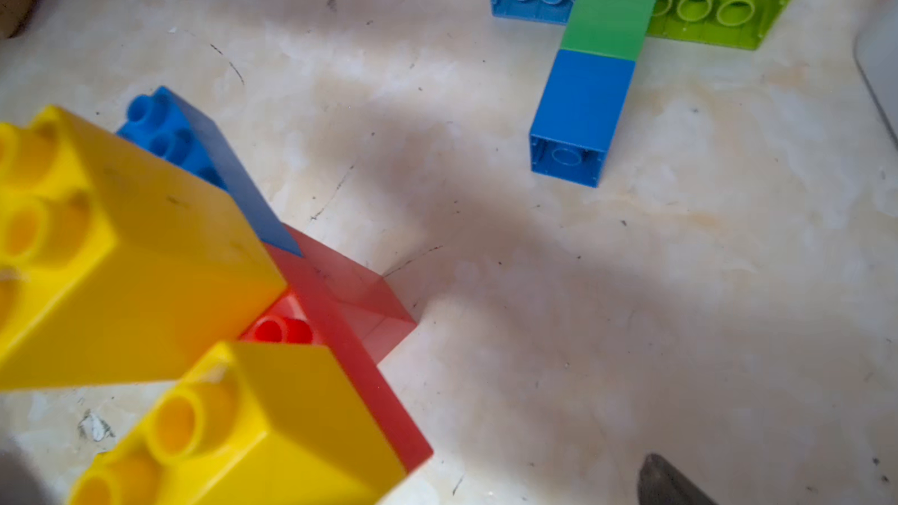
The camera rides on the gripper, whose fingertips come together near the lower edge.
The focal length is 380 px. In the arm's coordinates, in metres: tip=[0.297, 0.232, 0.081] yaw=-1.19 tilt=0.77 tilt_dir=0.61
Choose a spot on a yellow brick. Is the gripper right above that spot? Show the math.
Yellow brick: pixel (102, 265)
Where the gripper would land: (485, 448)
Gap right in the picture ≈ -0.038 m
Gap up in the picture ≈ 0.038 m
Picture right, in the arm's axes = (cos(yaw), sin(yaw)) = (cos(-1.19), sin(-1.19)) = (0.372, -0.928)
Picture up, in the arm's axes = (-sin(yaw), cos(yaw)) = (0.928, 0.372)
Move = gap right * picture right + gap up * picture up = -0.038 * (0.372, -0.928) + 0.038 * (0.928, 0.372) = (0.021, 0.049) m
New position = tip + move = (0.297, 0.232) + (0.021, 0.049) = (0.318, 0.281) m
Distance to move = sqrt(0.021^2 + 0.049^2) = 0.053 m
Lined up (within 0.02 m)? 0.053 >= 0.02, so no
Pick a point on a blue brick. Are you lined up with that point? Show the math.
Blue brick: pixel (581, 103)
Where the gripper would land: (485, 448)
Gap right in the picture ≈ 0.045 m
Gap up in the picture ≈ 0.125 m
Picture right, in the arm's axes = (cos(yaw), sin(yaw)) = (cos(-1.19), sin(-1.19)) = (0.372, -0.928)
Picture up, in the arm's axes = (-sin(yaw), cos(yaw)) = (0.928, 0.372)
Move = gap right * picture right + gap up * picture up = 0.045 * (0.372, -0.928) + 0.125 * (0.928, 0.372) = (0.133, 0.005) m
New position = tip + move = (0.297, 0.232) + (0.133, 0.005) = (0.430, 0.237) m
Distance to move = sqrt(0.133^2 + 0.005^2) = 0.133 m
Lined up (within 0.02 m)? 0.133 >= 0.02, so no
